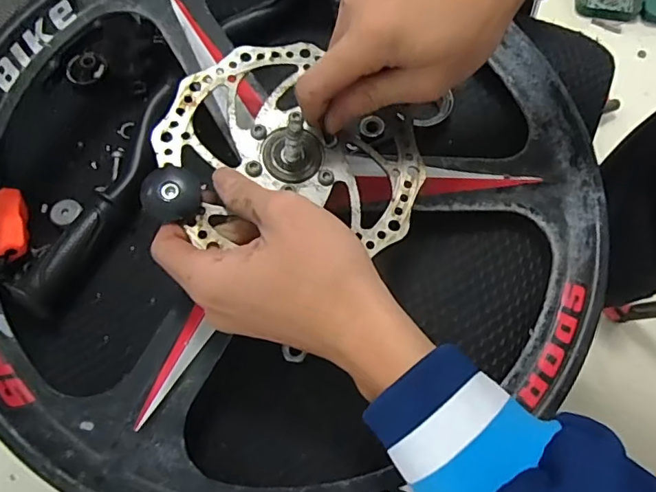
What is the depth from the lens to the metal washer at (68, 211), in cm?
36.2
